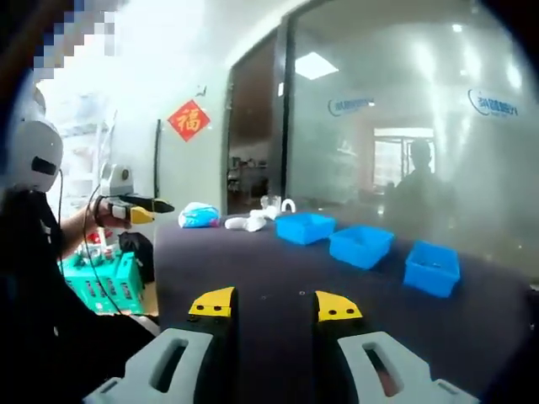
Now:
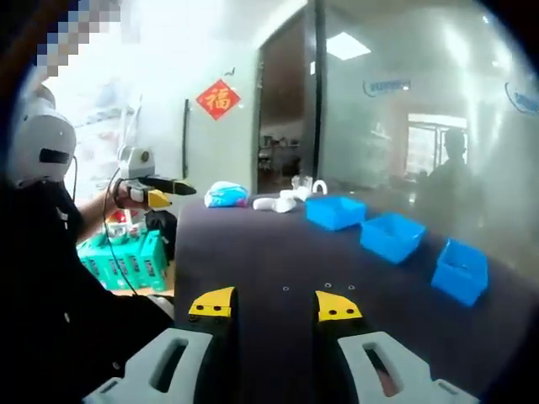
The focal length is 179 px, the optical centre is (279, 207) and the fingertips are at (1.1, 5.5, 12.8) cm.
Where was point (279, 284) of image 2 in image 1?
[258, 295]
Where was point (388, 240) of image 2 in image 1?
[358, 248]
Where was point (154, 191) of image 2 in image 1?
[137, 208]
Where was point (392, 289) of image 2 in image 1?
[365, 291]
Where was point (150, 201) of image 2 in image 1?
[132, 218]
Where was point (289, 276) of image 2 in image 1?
[265, 288]
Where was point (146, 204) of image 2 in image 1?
[127, 221]
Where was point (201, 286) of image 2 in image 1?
[184, 300]
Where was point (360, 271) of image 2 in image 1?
[332, 279]
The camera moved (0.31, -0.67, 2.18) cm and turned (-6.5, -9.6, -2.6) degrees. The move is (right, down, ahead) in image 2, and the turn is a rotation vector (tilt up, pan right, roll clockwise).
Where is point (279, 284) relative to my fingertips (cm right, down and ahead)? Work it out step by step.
Match in image 1: (258, 295)
Lens distortion: too large to triangulate
Depth: about 24.9 cm
Right of the camera: about 0.1 cm
Down from the camera: about 11.4 cm
From the fingertips = (right, down, depth) - fingertips = (0.1, 11.4, 24.9) - (1.1, 5.5, 12.8) = (-1.0, 5.9, 12.1) cm
Between the fingers? no
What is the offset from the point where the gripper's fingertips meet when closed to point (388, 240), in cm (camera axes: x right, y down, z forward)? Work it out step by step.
Match in image 1: (358, 248)
Lens distortion: too large to triangulate
Depth: about 30.0 cm
Right of the camera: about 21.5 cm
Down from the camera: about 6.4 cm
From the fingertips = (right, down, depth) - fingertips = (21.5, 6.4, 30.0) - (1.1, 5.5, 12.8) = (20.4, 0.9, 17.2) cm
Between the fingers? no
